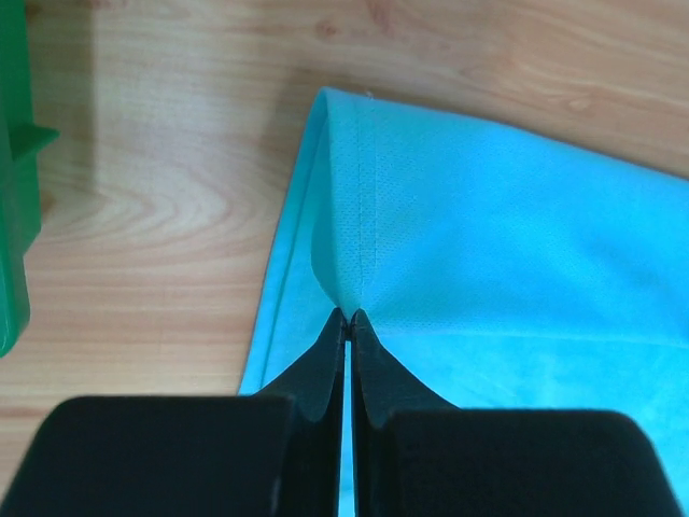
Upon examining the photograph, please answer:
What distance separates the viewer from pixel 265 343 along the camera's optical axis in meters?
0.220

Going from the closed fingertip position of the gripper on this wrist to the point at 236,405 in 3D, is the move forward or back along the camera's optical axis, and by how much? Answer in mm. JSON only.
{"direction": "back", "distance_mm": 116}

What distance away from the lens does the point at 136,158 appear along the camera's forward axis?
0.532 ft

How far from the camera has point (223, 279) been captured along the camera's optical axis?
19.8 cm

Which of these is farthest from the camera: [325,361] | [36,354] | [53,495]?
[36,354]

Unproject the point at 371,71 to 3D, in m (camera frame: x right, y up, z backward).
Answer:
(0.008, 0.074, -0.162)

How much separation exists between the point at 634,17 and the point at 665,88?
0.040 m

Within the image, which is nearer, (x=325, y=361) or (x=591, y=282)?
(x=325, y=361)

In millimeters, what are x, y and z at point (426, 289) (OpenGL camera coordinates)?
(31, -11, -174)

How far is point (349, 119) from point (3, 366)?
0.661 ft

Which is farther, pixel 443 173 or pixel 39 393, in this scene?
pixel 39 393

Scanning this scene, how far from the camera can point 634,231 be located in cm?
20.5

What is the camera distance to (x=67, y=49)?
14.0cm

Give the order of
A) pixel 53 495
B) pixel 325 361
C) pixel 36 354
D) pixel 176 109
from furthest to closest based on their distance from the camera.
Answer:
1. pixel 36 354
2. pixel 176 109
3. pixel 325 361
4. pixel 53 495

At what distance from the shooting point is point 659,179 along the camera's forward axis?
209mm

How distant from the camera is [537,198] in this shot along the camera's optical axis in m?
0.180

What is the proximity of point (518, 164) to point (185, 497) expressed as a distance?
0.175 metres

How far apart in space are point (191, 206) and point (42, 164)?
0.179ft

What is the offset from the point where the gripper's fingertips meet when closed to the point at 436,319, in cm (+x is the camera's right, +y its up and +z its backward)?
(3.8, -0.4, -3.2)

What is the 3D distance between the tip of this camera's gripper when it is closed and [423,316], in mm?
43

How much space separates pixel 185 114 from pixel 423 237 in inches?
4.03

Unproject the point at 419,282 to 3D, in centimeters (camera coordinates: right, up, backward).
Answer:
(2.8, -0.9, -17.2)

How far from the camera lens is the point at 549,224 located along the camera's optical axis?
7.28 inches

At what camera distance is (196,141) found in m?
0.163

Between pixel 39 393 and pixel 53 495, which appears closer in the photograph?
pixel 53 495

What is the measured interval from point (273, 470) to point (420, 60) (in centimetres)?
16.7

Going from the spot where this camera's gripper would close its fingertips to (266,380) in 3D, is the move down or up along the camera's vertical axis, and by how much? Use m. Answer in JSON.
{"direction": "down", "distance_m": 0.045}
